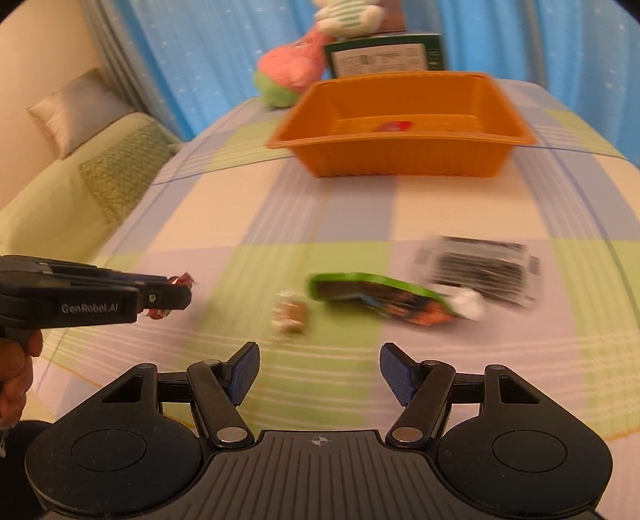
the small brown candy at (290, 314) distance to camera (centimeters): 20.8
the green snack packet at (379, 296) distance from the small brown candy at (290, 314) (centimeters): 6.4
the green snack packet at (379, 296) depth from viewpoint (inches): 7.2
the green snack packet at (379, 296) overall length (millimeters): 97
